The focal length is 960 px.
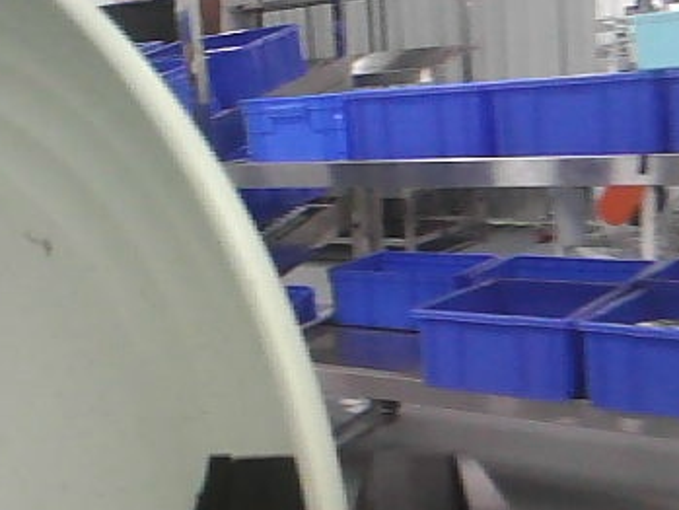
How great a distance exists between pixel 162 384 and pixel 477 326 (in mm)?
1901

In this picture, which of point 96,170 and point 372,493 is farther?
point 96,170

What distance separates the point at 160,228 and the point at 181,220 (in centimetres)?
1.0

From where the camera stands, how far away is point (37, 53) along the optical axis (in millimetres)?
150

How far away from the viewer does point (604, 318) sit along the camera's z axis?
6.581 ft

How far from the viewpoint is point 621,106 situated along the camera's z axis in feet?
6.005

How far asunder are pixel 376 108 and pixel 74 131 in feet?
6.667

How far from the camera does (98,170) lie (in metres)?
0.160

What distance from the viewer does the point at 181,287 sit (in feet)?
0.497

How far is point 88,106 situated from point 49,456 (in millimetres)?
77

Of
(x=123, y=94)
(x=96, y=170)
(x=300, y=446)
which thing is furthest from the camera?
(x=96, y=170)

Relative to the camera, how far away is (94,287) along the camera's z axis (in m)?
0.177

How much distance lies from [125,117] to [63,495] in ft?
0.283

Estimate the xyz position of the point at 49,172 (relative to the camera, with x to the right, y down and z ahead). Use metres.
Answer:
(-0.052, -0.015, 0.175)

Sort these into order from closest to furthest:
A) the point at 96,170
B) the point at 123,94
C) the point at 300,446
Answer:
the point at 300,446 → the point at 123,94 → the point at 96,170

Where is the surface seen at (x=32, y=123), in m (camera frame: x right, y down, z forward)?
(-0.054, -0.023, 0.171)

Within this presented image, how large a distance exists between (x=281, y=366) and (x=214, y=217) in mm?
19

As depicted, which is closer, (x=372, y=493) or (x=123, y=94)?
(x=372, y=493)

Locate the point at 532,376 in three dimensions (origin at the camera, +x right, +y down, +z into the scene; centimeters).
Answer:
(39.8, 25.2, 198.9)

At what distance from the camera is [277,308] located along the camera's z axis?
0.343 ft

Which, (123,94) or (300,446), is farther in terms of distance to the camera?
(123,94)

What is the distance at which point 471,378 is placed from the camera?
2071mm

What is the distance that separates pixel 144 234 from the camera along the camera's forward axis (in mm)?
156
